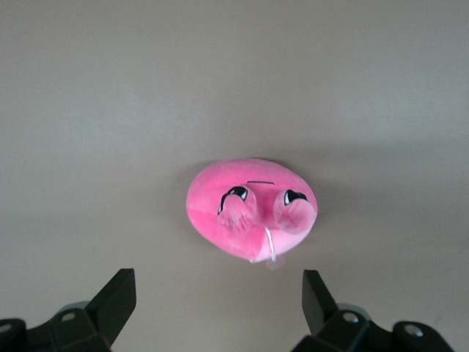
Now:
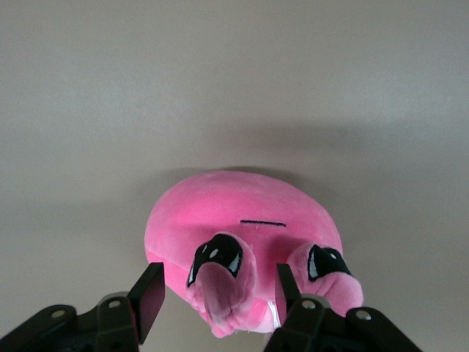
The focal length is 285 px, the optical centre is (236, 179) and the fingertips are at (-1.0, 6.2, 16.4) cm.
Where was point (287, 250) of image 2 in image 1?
[275, 195]
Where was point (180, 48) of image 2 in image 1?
[204, 80]
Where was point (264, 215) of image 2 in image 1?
[261, 178]
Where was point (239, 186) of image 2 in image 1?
[246, 163]
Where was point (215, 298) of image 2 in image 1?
[233, 209]
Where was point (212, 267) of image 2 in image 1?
[232, 196]
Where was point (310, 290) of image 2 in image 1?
[284, 209]
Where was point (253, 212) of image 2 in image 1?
[255, 176]
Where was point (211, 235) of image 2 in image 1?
[230, 187]
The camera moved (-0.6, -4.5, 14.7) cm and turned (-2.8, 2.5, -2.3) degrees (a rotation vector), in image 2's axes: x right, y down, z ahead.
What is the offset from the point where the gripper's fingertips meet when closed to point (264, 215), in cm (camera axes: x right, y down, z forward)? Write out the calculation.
In image 1: (261, 178)
Lens distortion: small
Corrected for the turn = (261, 178) rotated by (2.8, -2.5, 2.3) degrees = (249, 165)
Shift in y = 165 − 215 = -50 px
Pixels from centre = 165 − 179 = -14 px
Depth = (focal length × move down − pixels from centre × move ahead) ÷ shift = (285 × (-4.5) − (-14) × 14.7) ÷ (-50) = (-1282.5 − (-205.8)) ÷ (-50) = -1076.7 ÷ (-50) = 21.5 cm
Right of the camera = (x − centre x) × depth ÷ focal length = (264 − 236) × 21.5 ÷ 285 = 2.1 cm
Down from the camera = (y − centre y) × depth ÷ focal length = (215 − 179) × 21.5 ÷ 285 = 2.7 cm
From the fingertips = (right, down, depth) − fingertips = (2.1, 2.7, 21.5) − (-1.0, 6.2, 16.4) = (3.1, -3.5, 5.1) cm
Is that point where the fingertips would close? no
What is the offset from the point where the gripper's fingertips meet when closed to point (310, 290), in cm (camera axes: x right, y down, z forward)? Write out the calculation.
In image 1: (284, 209)
Lens distortion: small
Corrected for the turn = (284, 209) rotated by (2.8, -2.5, 2.3) degrees = (270, 196)
Shift in y = 196 − 290 = -94 px
Pixels from centre = 196 − 179 = 17 px
Depth = (focal length × move down − pixels from centre × move ahead) ÷ shift = (285 × (-4.5) − 17 × 14.7) ÷ (-94) = (-1282.5 − 249.9) ÷ (-94) = -1532.4 ÷ (-94) = 16.3 cm
Right of the camera = (x − centre x) × depth ÷ focal length = (310 − 236) × 16.3 ÷ 285 = 4.2 cm
Down from the camera = (y − centre y) × depth ÷ focal length = (290 − 179) × 16.3 ÷ 285 = 6.3 cm
From the fingertips = (right, down, depth) − fingertips = (4.2, 6.3, 16.3) − (-1.0, 6.2, 16.4) = (5.2, 0.1, -0.1) cm
Is that point where the fingertips would close? no
